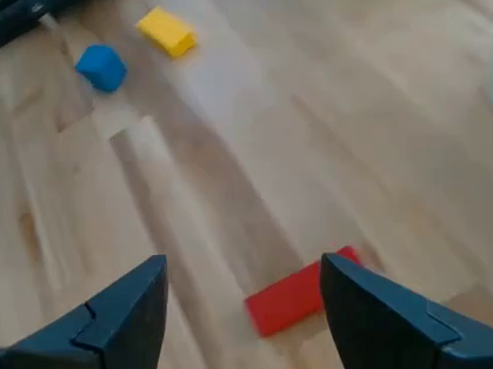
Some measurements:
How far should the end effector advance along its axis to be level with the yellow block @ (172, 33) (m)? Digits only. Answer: 0.304
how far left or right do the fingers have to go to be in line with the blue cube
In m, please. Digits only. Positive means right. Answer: -0.114
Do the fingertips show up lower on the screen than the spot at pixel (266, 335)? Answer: no
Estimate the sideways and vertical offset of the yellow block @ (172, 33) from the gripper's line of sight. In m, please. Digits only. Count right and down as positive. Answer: (-0.050, -0.081)
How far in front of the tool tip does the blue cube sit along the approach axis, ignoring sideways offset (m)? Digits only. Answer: 0.278
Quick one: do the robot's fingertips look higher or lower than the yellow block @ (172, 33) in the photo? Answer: lower
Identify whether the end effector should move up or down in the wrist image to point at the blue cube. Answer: up
